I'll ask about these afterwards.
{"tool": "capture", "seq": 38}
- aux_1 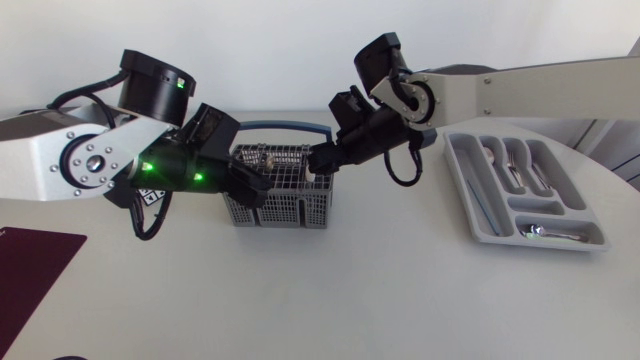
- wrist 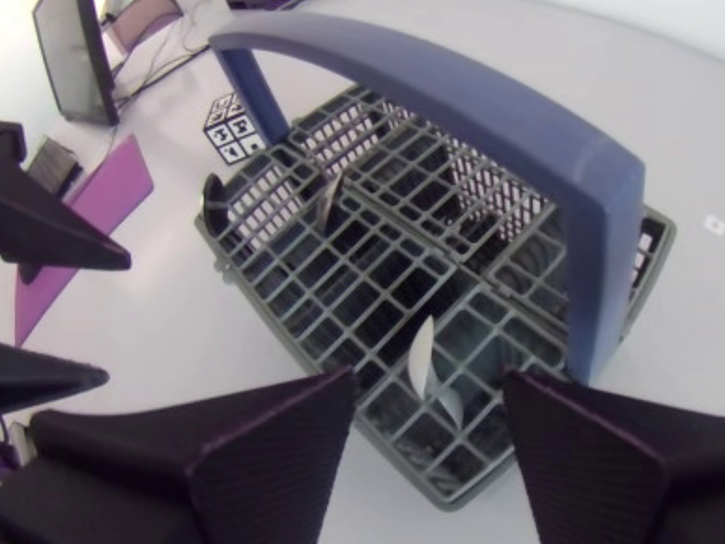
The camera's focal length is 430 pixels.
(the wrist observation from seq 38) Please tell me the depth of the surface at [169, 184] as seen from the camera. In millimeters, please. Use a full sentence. The camera sees the surface at [169, 184] at a depth of 514 mm.
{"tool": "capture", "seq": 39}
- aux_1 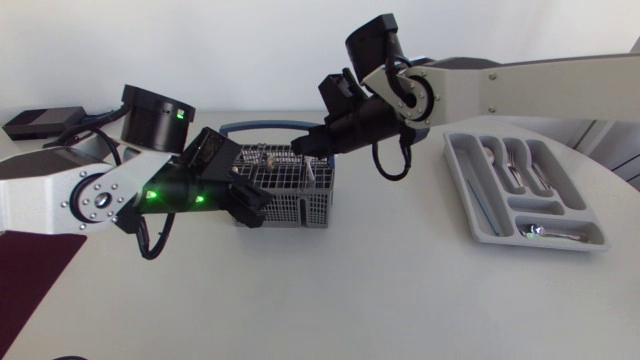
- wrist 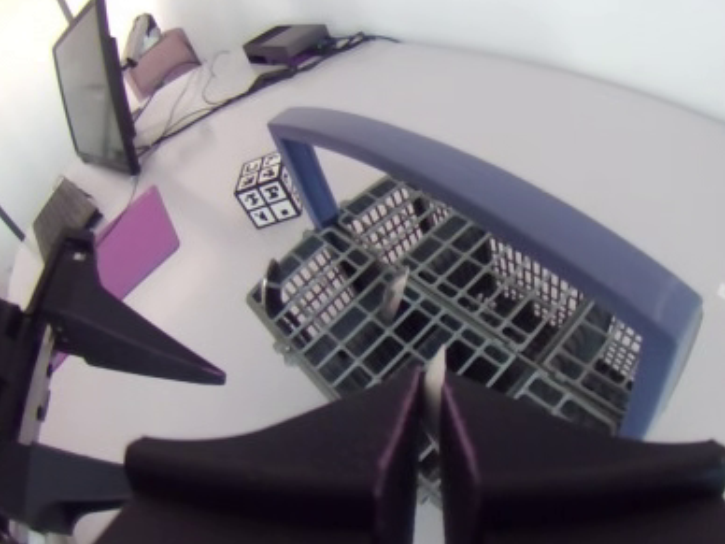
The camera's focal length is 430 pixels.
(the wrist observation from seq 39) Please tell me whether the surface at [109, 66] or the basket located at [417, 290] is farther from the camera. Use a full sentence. Between the surface at [109, 66] and the basket located at [417, 290], the more distant from the lens is the surface at [109, 66].
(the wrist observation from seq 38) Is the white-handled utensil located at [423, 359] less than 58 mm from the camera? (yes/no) No
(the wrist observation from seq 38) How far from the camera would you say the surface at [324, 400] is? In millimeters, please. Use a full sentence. Looking through the camera, the surface at [324, 400] is about 101 mm away.
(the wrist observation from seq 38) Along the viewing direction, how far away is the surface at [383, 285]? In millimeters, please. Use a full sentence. The image puts the surface at [383, 285] at a depth of 181 mm.
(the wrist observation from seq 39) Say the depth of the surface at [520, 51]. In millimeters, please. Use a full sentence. The range from the camera to the surface at [520, 51] is 583 mm.
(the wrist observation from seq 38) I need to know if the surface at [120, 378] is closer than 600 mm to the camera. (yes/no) Yes
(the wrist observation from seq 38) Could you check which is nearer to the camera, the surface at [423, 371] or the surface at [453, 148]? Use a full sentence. Of the surface at [453, 148] and the surface at [423, 371], the one nearer the lens is the surface at [423, 371].
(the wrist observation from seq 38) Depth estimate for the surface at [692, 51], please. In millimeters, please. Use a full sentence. The estimated depth of the surface at [692, 51] from the camera is 345 mm.
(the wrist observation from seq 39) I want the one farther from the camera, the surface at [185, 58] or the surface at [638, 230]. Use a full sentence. Between the surface at [185, 58] and the surface at [638, 230], the object deeper in the scene is the surface at [185, 58].
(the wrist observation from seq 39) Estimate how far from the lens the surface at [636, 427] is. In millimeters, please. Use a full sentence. The camera is separated from the surface at [636, 427] by 114 mm.
